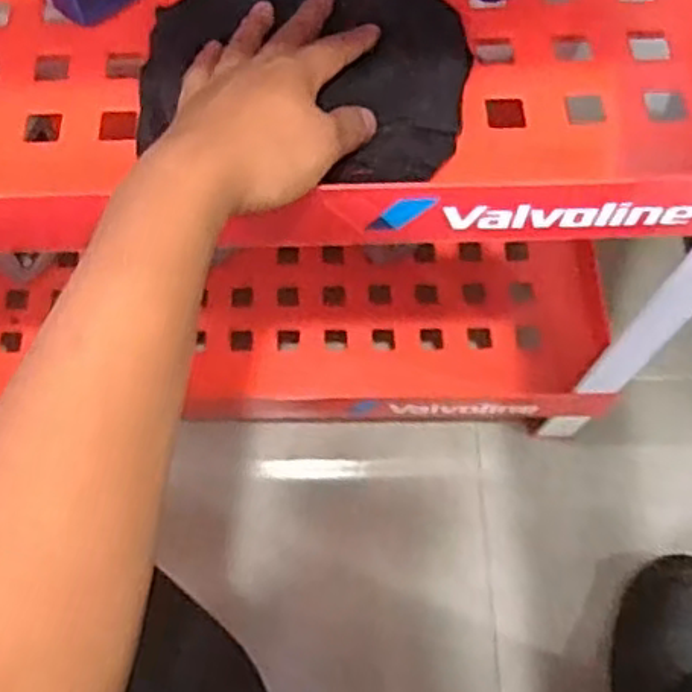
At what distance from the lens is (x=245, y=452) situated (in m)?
0.836

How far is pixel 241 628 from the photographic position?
801mm

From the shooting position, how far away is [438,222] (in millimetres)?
462

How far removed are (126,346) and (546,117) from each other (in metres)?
0.277

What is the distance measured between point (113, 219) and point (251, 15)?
0.198 meters

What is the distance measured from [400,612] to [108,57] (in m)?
0.571

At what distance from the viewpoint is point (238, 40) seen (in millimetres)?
468

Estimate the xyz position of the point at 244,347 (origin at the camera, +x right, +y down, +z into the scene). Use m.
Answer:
(-0.097, -0.001, 0.800)

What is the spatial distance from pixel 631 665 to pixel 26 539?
652 millimetres

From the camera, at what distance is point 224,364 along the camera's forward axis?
0.794m

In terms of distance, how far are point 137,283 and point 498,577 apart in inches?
24.08

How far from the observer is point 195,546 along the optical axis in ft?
2.643

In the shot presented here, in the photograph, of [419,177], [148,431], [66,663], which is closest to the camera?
[66,663]

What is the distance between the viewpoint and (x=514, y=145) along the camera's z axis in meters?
0.467

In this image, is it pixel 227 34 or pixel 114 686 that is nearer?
pixel 114 686

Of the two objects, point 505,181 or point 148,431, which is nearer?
point 148,431

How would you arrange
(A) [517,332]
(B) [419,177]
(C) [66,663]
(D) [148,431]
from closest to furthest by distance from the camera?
(C) [66,663]
(D) [148,431]
(B) [419,177]
(A) [517,332]

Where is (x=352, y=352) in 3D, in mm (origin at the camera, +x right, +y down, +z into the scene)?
(3, 2, 803)

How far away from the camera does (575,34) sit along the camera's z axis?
49.5 centimetres

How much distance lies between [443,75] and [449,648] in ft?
1.804

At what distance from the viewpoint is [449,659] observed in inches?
32.43

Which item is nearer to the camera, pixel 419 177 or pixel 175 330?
pixel 175 330

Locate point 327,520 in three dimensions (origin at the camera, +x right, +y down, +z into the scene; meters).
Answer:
(-0.021, 0.160, 0.839)
